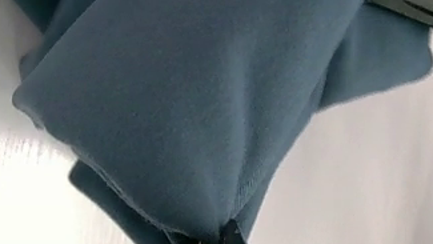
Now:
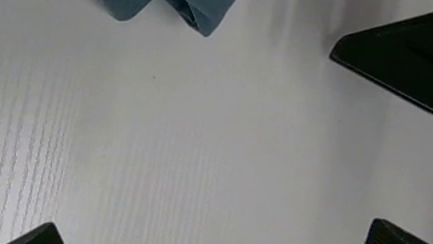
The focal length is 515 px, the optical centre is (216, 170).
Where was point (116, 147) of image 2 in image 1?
hidden
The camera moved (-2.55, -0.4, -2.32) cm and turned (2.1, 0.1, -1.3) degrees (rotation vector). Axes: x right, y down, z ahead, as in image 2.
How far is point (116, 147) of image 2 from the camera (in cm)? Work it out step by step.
Match in image 1: hidden, so can't triangulate
Depth by eye ≈ 26.3 cm
